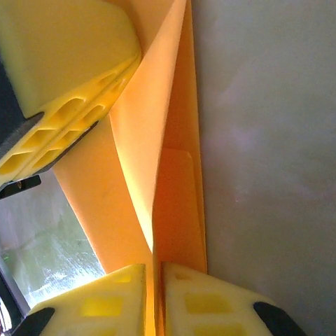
1. Measured only along the gripper's pointing direction, how far away from the fingertips is the paper at <141, 140>?
1.6 centimetres.
2. The paper at <141, 140> — how much sideways and how much up or down to line up?
Left: 0.4 centimetres and up: 4.3 centimetres.
